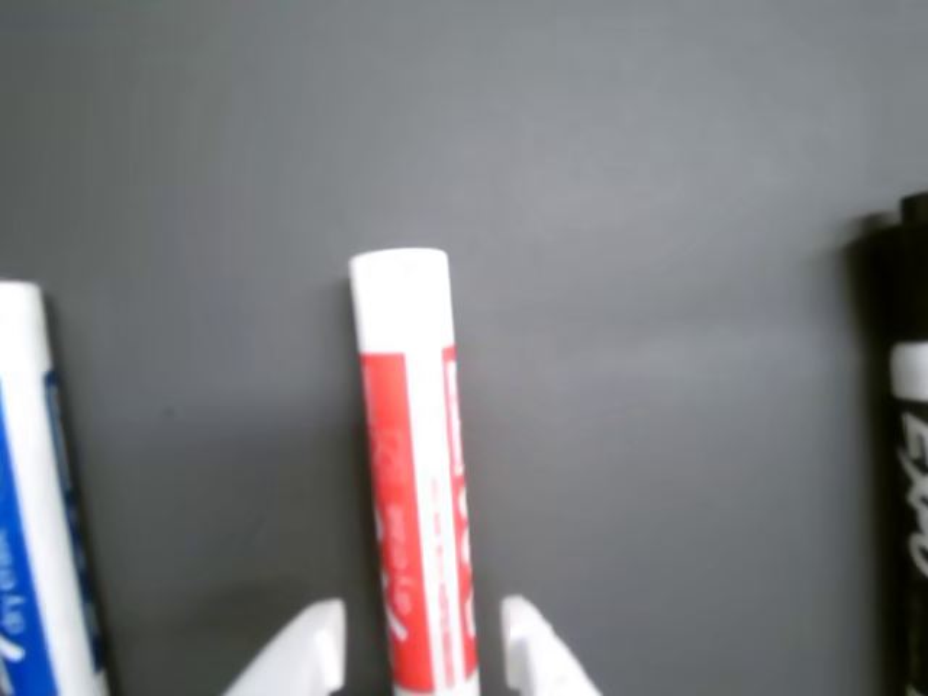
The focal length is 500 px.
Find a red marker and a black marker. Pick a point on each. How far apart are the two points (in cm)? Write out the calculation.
Red marker: at (418, 500), depth ≈ 8.7 cm
Black marker: at (914, 466), depth ≈ 9.2 cm
Offset in the image plane ≈ 9.1 cm
Depth offset = 9.2 - 8.7 = 0.5 cm
Distance = √(offset in the image plane² + depth offset²) = √(9.1² + 0.5²) = 9.1 cm
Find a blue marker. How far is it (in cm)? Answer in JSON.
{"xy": [36, 509], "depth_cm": 9.2}
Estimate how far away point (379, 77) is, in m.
0.101
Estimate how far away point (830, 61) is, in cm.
9.8
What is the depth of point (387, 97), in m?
0.101
